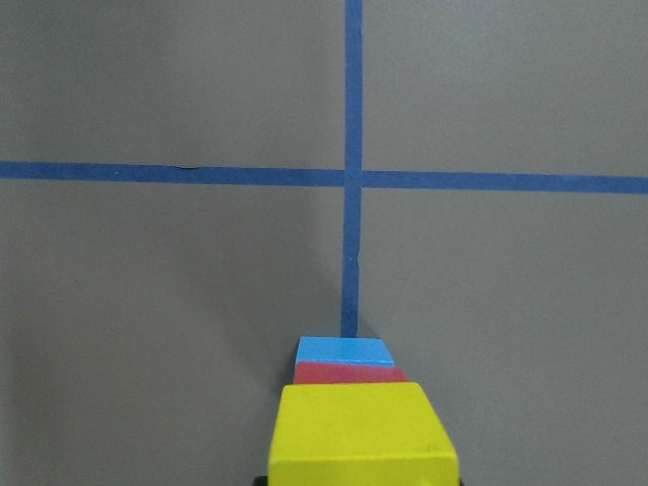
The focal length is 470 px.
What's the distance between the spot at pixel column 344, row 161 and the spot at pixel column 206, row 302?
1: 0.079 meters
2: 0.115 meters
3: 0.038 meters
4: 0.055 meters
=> 2
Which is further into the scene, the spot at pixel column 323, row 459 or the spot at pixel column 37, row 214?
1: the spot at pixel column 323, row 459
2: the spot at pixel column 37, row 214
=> 2
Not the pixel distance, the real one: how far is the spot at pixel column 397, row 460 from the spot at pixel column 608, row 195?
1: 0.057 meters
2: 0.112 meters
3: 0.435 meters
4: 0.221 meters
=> 4
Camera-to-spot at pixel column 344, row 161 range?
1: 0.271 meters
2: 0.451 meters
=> 1
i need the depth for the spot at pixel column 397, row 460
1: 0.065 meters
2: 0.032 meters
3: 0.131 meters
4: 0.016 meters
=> 3
